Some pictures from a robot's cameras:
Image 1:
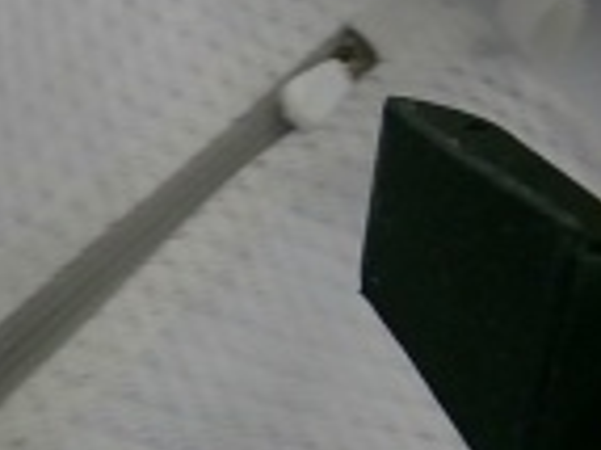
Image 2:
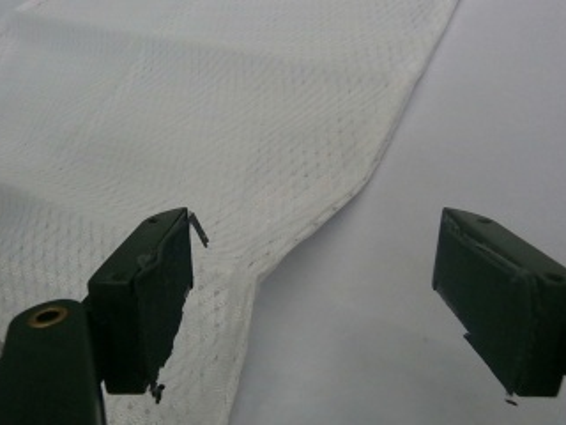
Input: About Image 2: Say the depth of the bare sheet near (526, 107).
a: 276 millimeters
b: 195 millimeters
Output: b: 195 millimeters
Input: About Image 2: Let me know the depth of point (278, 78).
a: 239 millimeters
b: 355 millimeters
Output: a: 239 millimeters
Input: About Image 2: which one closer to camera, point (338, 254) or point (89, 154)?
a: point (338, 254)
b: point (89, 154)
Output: a: point (338, 254)
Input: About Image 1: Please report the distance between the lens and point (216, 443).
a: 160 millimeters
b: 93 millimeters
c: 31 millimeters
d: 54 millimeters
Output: a: 160 millimeters
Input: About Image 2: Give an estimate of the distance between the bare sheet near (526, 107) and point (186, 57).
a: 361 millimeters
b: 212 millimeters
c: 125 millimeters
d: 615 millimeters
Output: b: 212 millimeters
